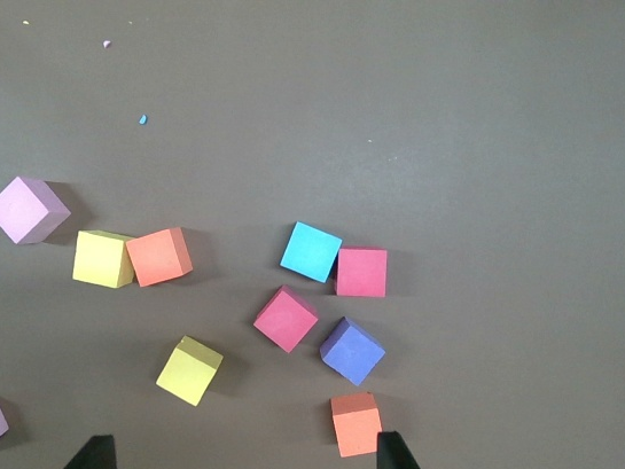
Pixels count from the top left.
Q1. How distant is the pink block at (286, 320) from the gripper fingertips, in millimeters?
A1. About 398 millimeters.

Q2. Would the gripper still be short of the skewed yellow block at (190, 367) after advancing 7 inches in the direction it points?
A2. Yes.

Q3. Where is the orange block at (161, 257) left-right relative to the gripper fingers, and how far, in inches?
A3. Left by 5.2 inches.

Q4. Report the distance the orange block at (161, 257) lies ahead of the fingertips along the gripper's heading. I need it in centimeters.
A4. About 40.4 centimeters.

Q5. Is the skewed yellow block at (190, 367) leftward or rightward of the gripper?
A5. Left.

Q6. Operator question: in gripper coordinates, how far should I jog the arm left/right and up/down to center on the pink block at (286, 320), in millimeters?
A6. Right by 26 millimeters, down by 41 millimeters.

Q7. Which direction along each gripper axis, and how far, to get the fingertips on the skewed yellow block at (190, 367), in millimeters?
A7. Left by 97 millimeters, down by 106 millimeters, forward by 405 millimeters.

